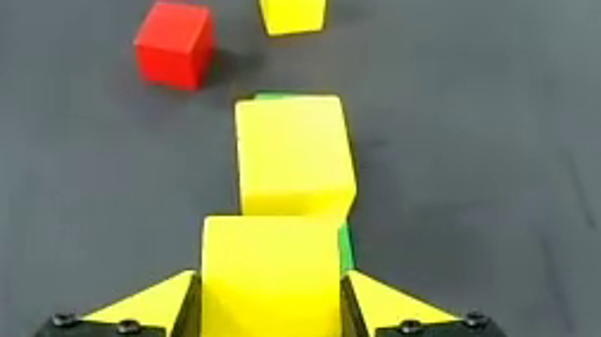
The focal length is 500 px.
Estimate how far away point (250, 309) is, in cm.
9.5
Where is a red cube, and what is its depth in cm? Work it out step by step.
Location: (174, 41)
Edges: (168, 83), (181, 4)
Size in pixels = √((181 - 168)² + (83 - 4)²) = 80 px
True size ≈ 4.0 cm
Distance from the camera = focal length · true size / size in pixels = 500 · 4.0 / 80 = 25.0 cm
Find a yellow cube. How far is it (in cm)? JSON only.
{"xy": [269, 269], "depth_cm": 9.9}
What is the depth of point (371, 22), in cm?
28.2
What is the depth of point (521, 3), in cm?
29.8
